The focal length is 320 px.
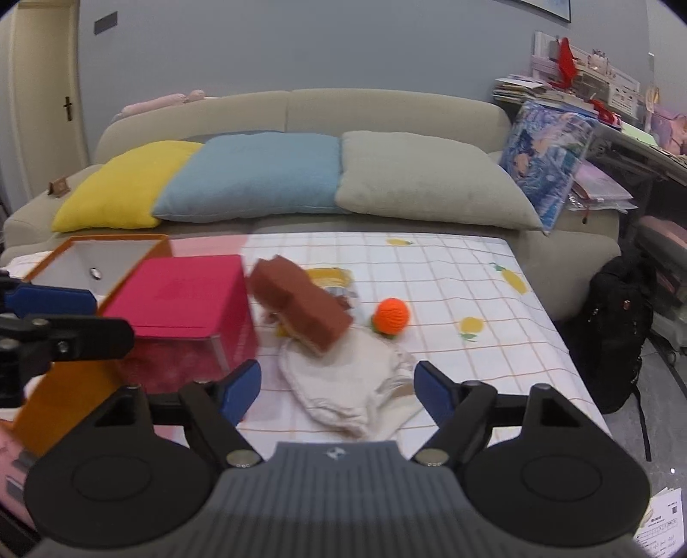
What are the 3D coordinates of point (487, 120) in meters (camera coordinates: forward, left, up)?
(1.140, -0.643, 0.727)

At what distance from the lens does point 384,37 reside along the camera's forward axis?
1098 mm

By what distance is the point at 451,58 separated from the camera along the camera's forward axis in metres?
1.141

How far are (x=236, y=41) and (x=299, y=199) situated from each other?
1121mm

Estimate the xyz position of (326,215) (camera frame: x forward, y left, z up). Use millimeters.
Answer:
(665, 24, 156)

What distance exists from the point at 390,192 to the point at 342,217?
4.71 inches

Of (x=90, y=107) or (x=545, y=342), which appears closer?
(x=545, y=342)

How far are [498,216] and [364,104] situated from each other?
2.743 feet

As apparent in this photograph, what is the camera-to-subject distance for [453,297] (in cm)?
44.5

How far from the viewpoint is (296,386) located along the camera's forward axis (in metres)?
0.309

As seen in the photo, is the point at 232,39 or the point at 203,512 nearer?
the point at 203,512

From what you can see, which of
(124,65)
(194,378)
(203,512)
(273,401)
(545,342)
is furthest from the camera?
(124,65)

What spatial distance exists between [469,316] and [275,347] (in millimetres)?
256

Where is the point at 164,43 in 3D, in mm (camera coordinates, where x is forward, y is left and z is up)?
(1046, 847, 1197)

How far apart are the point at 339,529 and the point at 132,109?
1.801m

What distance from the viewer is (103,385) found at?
0.801ft

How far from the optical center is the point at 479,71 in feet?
3.825

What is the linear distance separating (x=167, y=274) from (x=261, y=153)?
526 millimetres

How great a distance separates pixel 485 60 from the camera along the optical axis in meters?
1.127

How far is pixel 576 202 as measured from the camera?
65.1cm

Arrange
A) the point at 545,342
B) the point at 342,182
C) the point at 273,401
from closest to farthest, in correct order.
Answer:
the point at 273,401 < the point at 545,342 < the point at 342,182

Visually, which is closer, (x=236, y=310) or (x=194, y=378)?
(x=194, y=378)

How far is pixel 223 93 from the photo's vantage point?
1241mm
